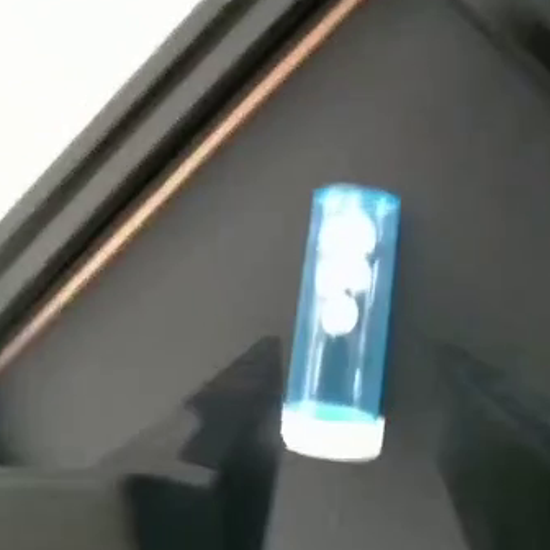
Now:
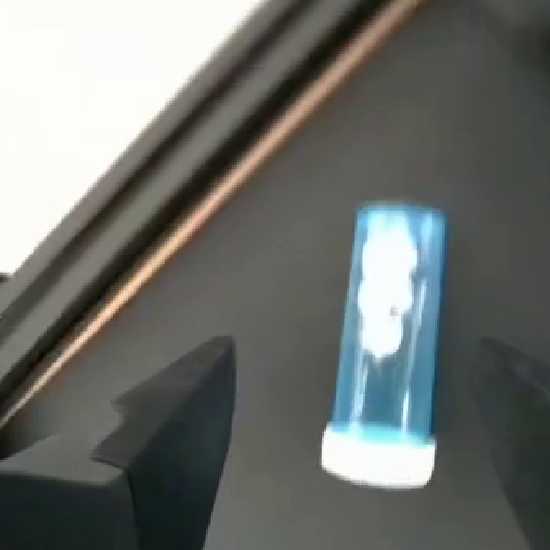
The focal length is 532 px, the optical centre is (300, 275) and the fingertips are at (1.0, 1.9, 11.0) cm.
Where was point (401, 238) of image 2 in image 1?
[358, 220]
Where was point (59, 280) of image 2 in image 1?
[21, 253]
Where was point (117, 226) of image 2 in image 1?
[85, 194]
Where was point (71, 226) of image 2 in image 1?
[37, 195]
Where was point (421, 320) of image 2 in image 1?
[374, 300]
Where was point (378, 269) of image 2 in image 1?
[335, 250]
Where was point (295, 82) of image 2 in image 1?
[262, 55]
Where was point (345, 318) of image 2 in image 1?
[301, 295]
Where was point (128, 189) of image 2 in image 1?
[96, 156]
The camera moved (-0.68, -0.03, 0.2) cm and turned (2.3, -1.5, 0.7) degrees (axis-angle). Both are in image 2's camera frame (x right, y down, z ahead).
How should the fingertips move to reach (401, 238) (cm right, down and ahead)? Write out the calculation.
Same point in image 1: (358, 220)
Lens distortion: small
Corrected for the turn = (358, 220) rotated by (-2.3, 1.5, -0.7) degrees = (371, 241)
Parallax in x = 371 - 401 = -30 px
Pixels from centre = 371 - 300 = 71 px
Depth = (focal length * move right - pixels from centre * move ahead) / parallax = (532 * (-0.68) - 71 * 0.2) / (-30) = (-361.76 - 14.2) / (-30) = -375.96 / (-30) = 12.5 cm
Right of the camera = (x - centre x) * depth / focal length = (401 - 300) * 12.5 / 532 = 2.4 cm
Down from the camera = (y - centre y) * depth / focal length = (238 - 275) * 12.5 / 532 = -0.9 cm
From the fingertips = (right, down, depth) - fingertips = (2.4, -0.9, 12.5) - (1.0, 1.9, 11.0) = (1.4, -2.8, 1.5) cm
Between the fingers? no
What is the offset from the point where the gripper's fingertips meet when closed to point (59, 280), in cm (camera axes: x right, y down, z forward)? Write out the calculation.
Same point in image 1: (21, 253)
Lens distortion: small, but the parallax is too slight for a reliable depth
Estimated depth ~ 14.8 cm
Right of the camera = (x - centre x) * depth / focal length = (59 - 300) * 14.8 / 532 = -6.7 cm
Down from the camera = (y - centre y) * depth / focal length = (280 - 275) * 14.8 / 532 = 0.1 cm
From the fingertips = (right, down, depth) - fingertips = (-6.7, 0.1, 14.8) - (1.0, 1.9, 11.0) = (-7.7, -1.8, 3.8) cm
Between the fingers? no
